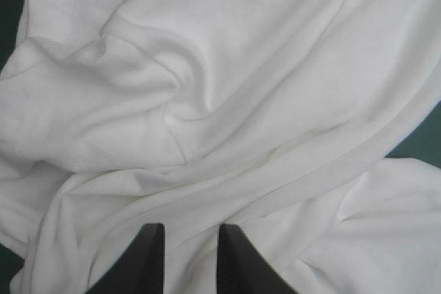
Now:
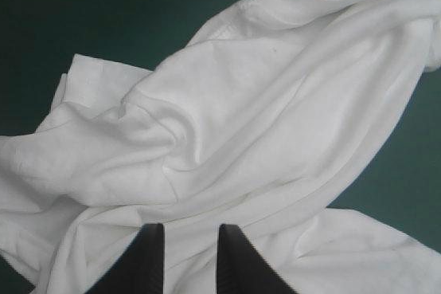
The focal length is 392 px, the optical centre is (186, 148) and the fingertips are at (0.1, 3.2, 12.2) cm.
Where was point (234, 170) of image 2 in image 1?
[258, 119]
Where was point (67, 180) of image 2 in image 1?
[42, 142]
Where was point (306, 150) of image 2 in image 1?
[355, 86]
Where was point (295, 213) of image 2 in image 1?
[340, 170]
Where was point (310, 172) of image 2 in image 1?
[360, 114]
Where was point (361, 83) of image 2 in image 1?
out of view
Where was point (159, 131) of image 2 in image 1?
[155, 71]
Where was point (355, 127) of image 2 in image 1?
[424, 50]
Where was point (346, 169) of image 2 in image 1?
[410, 109]
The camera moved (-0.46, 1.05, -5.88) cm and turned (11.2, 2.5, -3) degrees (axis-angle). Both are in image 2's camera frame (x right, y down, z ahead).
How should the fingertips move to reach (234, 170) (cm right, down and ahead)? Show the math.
In image 1: (258, 119)
Lens distortion: small
With the camera's turn undone = (258, 119) rotated by (-11.2, -2.5, 3) degrees = (240, 199)
Shift in y = 199 - 170 = 29 px
Pixels from centre = 199 - 148 = 51 px
Depth = (focal length * move down - pixels from centre * move ahead) / shift = (392 * 1.05 - 51 * (-5.88)) / 29 = (411.6 - (-299.88)) / 29 = 711.48 / 29 = 24.5 cm
Right of the camera = (x - centre x) * depth / focal length = (234 - 186) * 24.5 / 392 = 3.0 cm
Down from the camera = (y - centre y) * depth / focal length = (170 - 148) * 24.5 / 392 = 1.4 cm
From the fingertips = (right, down, depth) - fingertips = (3.0, 1.4, 24.5) - (0.1, 3.2, 12.2) = (2.9, -1.8, 12.3) cm
Between the fingers? no
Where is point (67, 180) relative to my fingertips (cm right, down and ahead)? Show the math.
In image 1: (42, 142)
Lens distortion: small
With the camera's turn undone = (42, 142) rotated by (-11.2, -2.5, 3) degrees = (18, 212)
Shift in x = 18 - 67 = -49 px
Pixels from centre = 18 - 186 = -168 px
Depth = (focal length * move right - pixels from centre * move ahead) / shift = (392 * (-0.46) - (-168) * (-5.88)) / (-49) = (-180.32 - 987.84) / (-49) = -1168.16 / (-49) = 23.8 cm
Right of the camera = (x - centre x) * depth / focal length = (67 - 186) * 23.8 / 392 = -7.2 cm
Down from the camera = (y - centre y) * depth / focal length = (180 - 148) * 23.8 / 392 = 1.9 cm
From the fingertips = (right, down, depth) - fingertips = (-7.2, 1.9, 23.8) - (0.1, 3.2, 12.2) = (-7.3, -1.3, 11.6) cm
Between the fingers? no
